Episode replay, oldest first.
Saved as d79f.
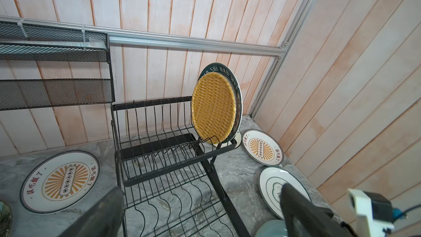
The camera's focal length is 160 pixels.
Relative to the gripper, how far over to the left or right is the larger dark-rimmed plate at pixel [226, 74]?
right: 6.5 cm

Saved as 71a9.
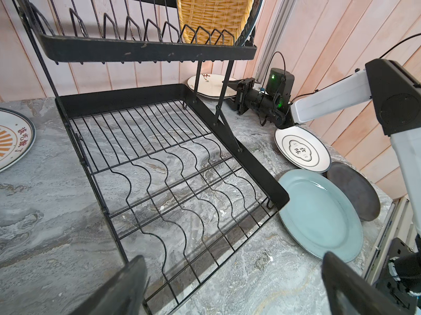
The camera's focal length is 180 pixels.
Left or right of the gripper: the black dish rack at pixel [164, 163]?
left

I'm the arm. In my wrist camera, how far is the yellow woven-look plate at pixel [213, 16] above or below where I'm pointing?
up: 15.9 cm

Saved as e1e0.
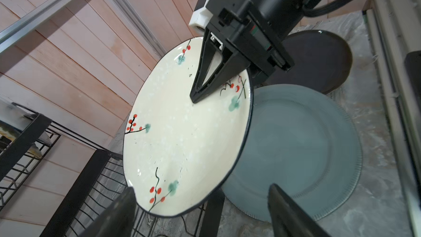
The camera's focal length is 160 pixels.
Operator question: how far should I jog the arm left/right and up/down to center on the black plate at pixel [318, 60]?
right: 23.9 cm, up: 1.7 cm

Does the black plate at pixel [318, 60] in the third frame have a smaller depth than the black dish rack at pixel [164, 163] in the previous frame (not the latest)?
yes

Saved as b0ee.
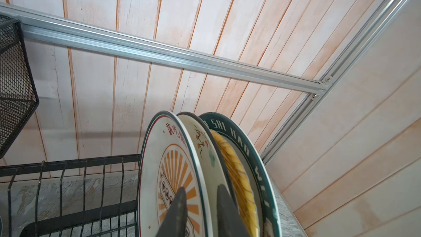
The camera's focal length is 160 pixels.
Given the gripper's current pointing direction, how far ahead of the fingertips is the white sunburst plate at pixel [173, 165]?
7.7 cm

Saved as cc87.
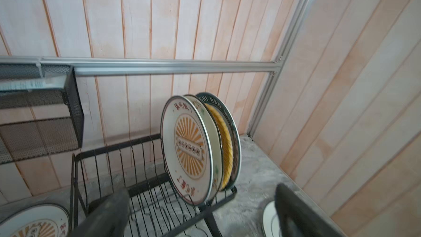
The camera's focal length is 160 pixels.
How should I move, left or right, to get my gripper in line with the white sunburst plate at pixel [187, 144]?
left

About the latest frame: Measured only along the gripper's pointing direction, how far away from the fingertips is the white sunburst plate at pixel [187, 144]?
19.7 cm

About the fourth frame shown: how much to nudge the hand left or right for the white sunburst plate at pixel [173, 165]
left: 3.1 cm

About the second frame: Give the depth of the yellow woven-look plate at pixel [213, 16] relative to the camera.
29.5 cm

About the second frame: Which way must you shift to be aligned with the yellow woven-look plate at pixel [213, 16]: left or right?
left

